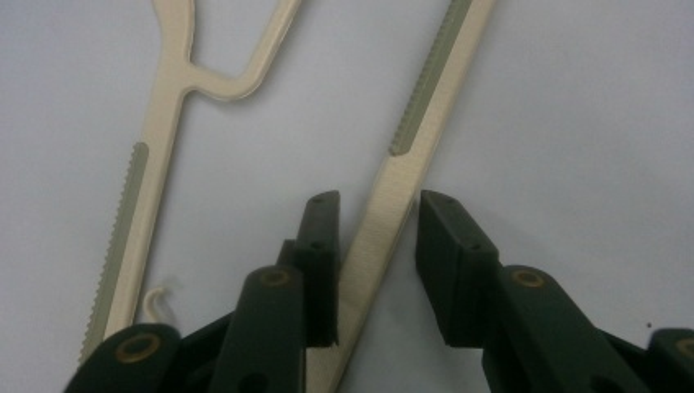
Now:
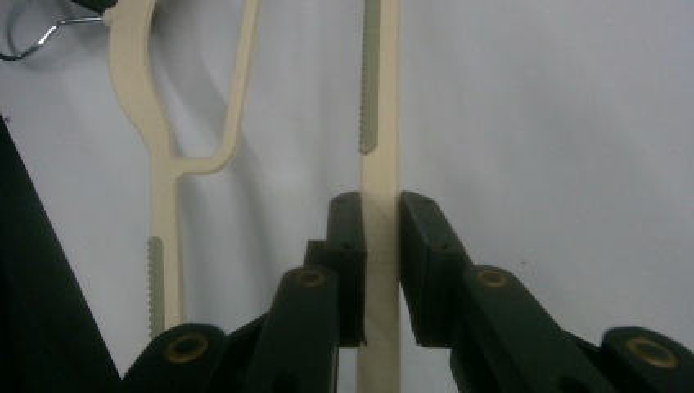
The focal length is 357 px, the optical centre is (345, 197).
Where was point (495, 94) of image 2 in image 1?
[559, 83]
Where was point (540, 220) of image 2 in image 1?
[669, 261]
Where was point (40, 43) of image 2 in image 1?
out of view
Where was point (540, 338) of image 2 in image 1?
on the gripper
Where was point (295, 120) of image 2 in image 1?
[272, 177]
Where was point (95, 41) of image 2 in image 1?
out of view
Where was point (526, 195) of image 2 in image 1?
[638, 228]
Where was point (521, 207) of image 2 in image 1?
[635, 247]
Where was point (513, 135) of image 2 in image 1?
[599, 140]
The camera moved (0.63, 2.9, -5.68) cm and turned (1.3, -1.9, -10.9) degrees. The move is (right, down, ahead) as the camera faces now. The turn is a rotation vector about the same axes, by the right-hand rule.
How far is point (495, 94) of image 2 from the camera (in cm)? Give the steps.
Match in image 1: (559, 83)
Lens distortion: small
Without the rotation = (559, 83) rotated by (-1.3, 1.9, 10.9) degrees = (591, 134)
Disparity in x = 591 − 495 = 96 px
Pixels from centre = 591 − 345 = 246 px
Depth = (focal length × move right − pixels from centre × move ahead) ÷ disparity = (357 × 0.63 − 246 × (-5.68)) ÷ 96 = (224.91 − (-1397.28)) ÷ 96 = 1622.19 ÷ 96 = 16.9 cm
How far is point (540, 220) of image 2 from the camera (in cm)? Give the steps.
Match in image 1: (669, 261)
Lens distortion: small
Without the rotation = (669, 261) rotated by (-1.3, 1.9, 10.9) degrees = (674, 335)
Disparity in x = 674 − 540 = 134 px
Pixels from centre = 674 − 345 = 329 px
Depth = (focal length × move right − pixels from centre × move ahead) ÷ disparity = (357 × 0.63 − 329 × (-5.68)) ÷ 134 = (224.91 − (-1868.72)) ÷ 134 = 2093.63 ÷ 134 = 15.6 cm
